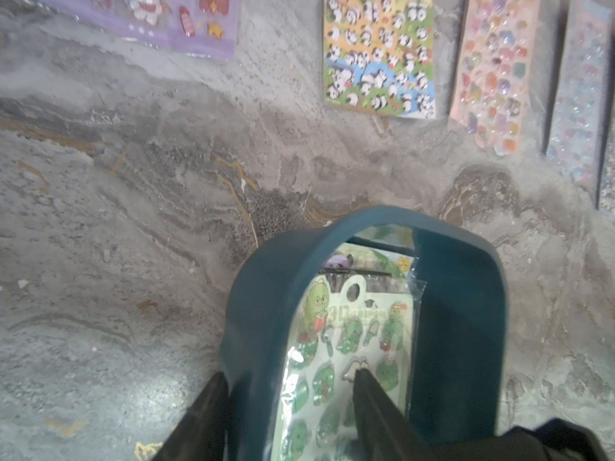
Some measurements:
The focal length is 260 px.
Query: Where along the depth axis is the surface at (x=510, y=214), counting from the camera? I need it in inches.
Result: Approximately 10.2in.
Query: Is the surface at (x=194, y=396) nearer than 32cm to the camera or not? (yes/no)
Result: Yes.
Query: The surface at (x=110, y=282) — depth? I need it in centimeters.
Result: Looks like 12.1cm.
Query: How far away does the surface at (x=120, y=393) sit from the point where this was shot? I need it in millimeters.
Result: It's roughly 123mm from the lens.
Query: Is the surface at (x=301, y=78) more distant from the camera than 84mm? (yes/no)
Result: Yes.
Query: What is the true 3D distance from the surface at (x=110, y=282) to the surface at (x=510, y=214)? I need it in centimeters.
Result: approx 32.2cm
